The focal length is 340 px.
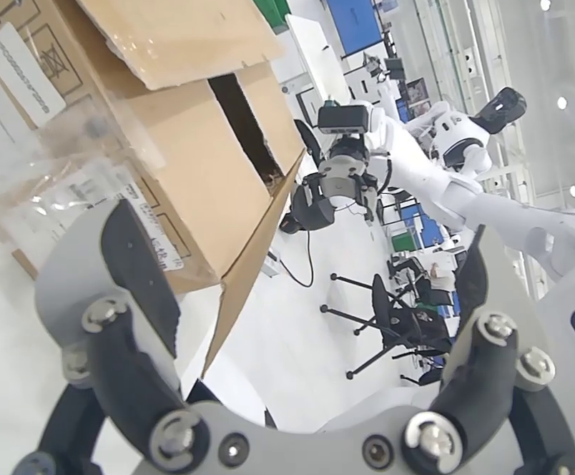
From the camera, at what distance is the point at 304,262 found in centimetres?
261.0

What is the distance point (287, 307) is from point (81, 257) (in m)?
2.15

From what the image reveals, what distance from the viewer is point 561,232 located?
0.51 meters

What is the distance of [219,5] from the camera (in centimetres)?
29.4

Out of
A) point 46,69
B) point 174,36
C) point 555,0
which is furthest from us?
point 555,0

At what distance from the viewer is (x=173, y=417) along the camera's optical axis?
6.4 centimetres

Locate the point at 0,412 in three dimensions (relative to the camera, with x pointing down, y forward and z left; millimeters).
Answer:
(120, 240, 197)

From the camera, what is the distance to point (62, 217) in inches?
9.09

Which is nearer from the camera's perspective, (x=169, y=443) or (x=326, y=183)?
(x=169, y=443)

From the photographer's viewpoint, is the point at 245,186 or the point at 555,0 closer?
the point at 245,186

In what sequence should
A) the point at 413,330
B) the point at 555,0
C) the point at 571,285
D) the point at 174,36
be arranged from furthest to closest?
the point at 555,0 > the point at 413,330 > the point at 571,285 > the point at 174,36

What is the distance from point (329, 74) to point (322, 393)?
1.96 meters

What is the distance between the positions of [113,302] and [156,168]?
0.13 metres

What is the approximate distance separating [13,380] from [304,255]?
2409mm

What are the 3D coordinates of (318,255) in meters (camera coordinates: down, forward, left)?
(0.143, 2.875, -0.267)

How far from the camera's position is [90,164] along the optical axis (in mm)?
202

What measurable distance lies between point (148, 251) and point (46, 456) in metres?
0.06

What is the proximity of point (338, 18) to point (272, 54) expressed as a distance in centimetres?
578.9

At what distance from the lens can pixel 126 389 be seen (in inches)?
2.79

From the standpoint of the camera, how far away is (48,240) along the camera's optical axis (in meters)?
0.24

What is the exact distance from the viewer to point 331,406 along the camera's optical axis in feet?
7.54

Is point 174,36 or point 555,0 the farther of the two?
point 555,0

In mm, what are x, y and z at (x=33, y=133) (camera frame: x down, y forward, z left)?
(-62, 200, 151)
